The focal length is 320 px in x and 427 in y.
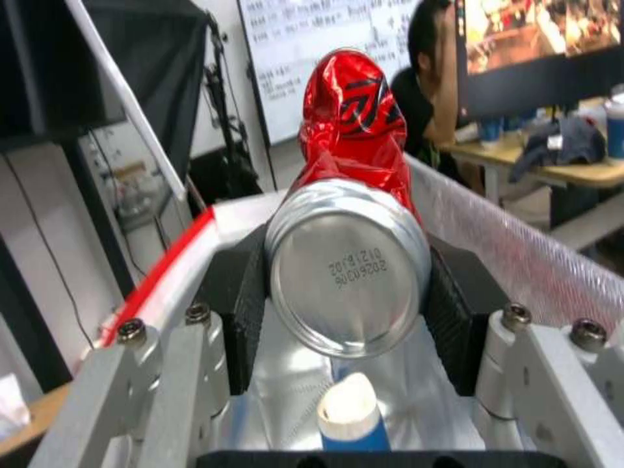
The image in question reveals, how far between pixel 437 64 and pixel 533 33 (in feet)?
1.299

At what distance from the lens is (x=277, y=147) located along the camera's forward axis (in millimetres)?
2493

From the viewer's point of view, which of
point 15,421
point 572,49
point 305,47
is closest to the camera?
point 15,421

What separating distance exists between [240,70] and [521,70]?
1761 mm

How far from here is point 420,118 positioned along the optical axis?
56.92 inches

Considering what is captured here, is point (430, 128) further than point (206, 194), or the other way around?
point (206, 194)

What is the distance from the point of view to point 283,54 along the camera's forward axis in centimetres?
219.5

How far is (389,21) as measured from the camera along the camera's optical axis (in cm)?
235.0

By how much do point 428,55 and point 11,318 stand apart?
4.962 ft

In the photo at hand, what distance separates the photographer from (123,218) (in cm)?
156.0

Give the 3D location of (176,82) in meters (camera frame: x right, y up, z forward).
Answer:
(-0.469, 0.389, 1.048)

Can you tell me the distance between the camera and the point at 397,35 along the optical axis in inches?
94.29

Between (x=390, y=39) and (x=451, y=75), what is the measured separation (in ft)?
4.091

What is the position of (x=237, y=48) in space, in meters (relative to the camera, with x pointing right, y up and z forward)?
(-0.543, 0.985, 2.171)

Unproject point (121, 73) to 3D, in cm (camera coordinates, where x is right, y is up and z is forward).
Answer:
(-57.8, 36.6, 92.1)

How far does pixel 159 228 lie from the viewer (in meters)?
1.629

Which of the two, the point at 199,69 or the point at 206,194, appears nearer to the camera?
the point at 199,69

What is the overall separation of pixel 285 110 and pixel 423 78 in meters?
1.142

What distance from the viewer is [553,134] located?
2.973 ft

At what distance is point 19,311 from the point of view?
66.6cm

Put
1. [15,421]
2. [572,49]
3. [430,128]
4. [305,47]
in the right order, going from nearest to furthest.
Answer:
[15,421]
[572,49]
[430,128]
[305,47]

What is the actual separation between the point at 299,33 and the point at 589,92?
172.5cm

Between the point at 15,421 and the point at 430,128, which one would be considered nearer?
the point at 15,421
